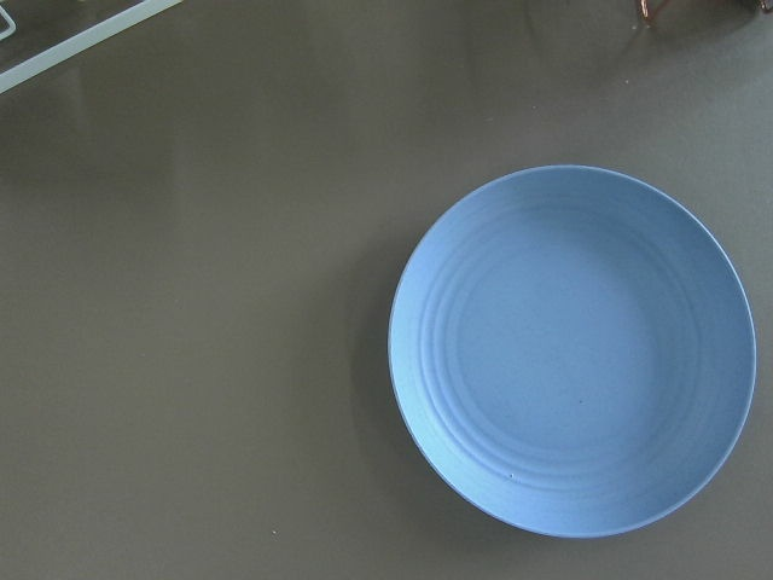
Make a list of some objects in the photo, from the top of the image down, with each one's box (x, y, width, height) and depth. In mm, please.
1. white wire rack: [0, 0, 184, 93], 367 mm
2. blue plate: [389, 166, 366, 372], 362 mm

